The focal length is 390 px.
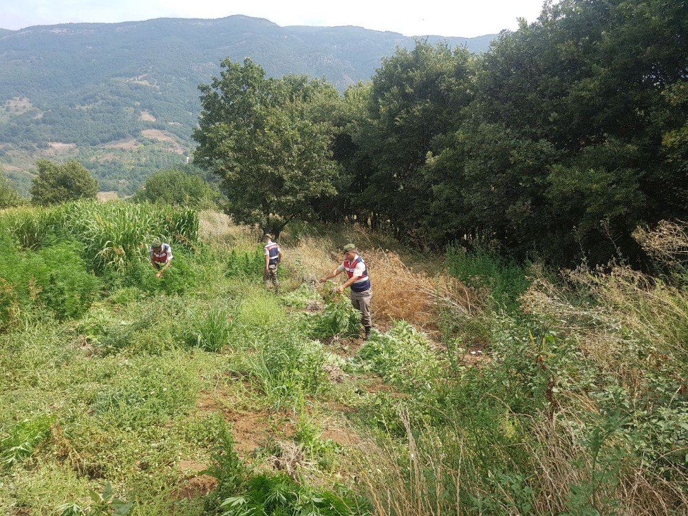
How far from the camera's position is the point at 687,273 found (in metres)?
4.73

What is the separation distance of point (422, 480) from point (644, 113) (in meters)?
8.77

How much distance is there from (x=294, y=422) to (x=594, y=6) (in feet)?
34.5

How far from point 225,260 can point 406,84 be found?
8.87 m

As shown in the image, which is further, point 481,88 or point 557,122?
point 481,88

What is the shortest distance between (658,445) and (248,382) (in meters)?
4.10

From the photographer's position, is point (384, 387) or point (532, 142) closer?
point (384, 387)

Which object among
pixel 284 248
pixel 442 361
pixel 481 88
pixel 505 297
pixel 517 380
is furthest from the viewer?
pixel 284 248

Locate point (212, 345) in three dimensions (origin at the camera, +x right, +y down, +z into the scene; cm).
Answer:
(-194, 130, 571)

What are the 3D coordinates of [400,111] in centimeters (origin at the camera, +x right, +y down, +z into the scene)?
(204, -525, 1387)

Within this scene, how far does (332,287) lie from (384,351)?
2.53m

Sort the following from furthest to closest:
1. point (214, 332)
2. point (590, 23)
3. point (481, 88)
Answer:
point (481, 88) → point (590, 23) → point (214, 332)

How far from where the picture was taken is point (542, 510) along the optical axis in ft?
6.70

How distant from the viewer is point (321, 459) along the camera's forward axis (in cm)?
343

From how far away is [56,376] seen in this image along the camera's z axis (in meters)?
4.65

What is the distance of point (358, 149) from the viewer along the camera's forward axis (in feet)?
60.5

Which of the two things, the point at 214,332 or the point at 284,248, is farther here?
the point at 284,248

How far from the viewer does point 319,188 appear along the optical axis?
15.5 meters

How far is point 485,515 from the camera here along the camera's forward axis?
2.16 m

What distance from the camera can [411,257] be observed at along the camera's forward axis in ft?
39.2

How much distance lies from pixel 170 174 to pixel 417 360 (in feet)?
180

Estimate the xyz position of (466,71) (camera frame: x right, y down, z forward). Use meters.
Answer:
(4.02, -6.12, 12.72)

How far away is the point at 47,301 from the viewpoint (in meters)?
6.62
